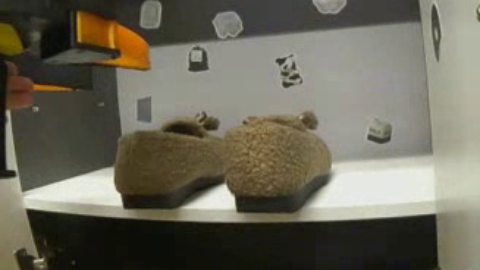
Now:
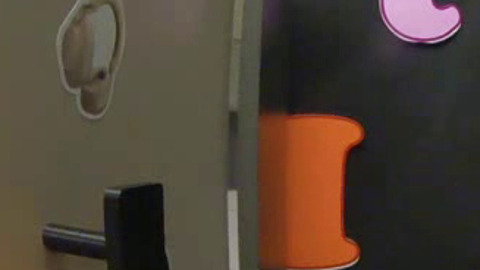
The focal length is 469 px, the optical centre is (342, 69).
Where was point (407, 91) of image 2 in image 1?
out of view
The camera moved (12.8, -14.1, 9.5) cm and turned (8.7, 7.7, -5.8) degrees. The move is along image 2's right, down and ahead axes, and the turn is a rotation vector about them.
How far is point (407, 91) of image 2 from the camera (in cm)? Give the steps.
In image 1: out of view, so can't triangulate
Estimated depth ≈ 77.6 cm
